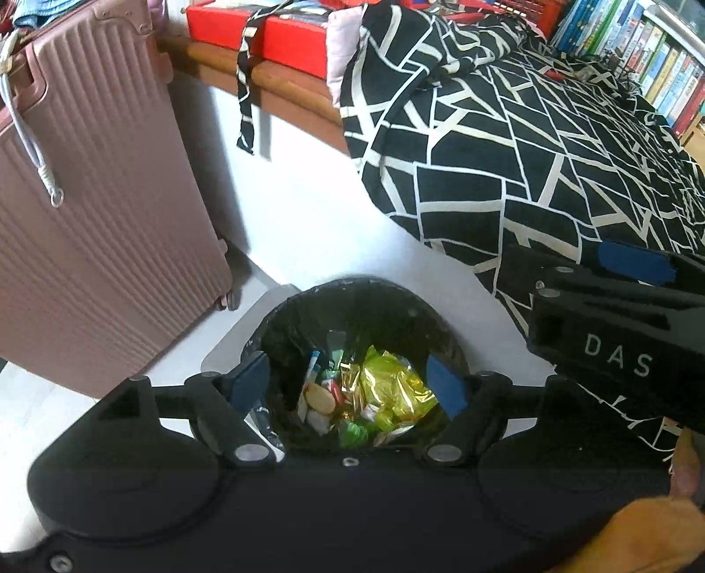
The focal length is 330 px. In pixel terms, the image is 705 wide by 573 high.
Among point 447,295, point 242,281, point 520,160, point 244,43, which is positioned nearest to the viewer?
point 520,160

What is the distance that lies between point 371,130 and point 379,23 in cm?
10.1

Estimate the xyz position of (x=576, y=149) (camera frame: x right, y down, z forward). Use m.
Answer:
(0.242, -0.138, 0.271)

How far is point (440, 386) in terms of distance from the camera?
0.396 ft

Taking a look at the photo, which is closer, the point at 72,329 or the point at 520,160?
the point at 520,160

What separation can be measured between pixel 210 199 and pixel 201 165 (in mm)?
121

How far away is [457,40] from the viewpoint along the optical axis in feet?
0.959

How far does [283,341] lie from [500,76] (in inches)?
18.70

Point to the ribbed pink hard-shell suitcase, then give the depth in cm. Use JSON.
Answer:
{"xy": [102, 220], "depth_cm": 37.6}

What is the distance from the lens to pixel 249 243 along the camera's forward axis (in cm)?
78.9

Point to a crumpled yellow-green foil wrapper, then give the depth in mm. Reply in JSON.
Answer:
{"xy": [391, 388], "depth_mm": 522}

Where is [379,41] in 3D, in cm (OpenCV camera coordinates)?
(2.4, -20.1, 22.6)

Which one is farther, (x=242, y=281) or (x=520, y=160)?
(x=242, y=281)

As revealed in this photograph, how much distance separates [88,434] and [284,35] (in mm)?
343

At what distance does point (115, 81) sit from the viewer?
10.33 inches

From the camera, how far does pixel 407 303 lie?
47.2 cm

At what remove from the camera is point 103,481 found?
4.0cm

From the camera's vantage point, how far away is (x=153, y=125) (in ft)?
1.173

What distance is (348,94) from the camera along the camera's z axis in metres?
0.246

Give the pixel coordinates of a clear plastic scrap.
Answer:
(260, 417)

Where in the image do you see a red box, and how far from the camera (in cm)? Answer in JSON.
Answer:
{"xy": [282, 37], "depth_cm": 26.0}

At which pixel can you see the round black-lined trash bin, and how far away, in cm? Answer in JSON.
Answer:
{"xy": [352, 303], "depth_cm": 50.9}
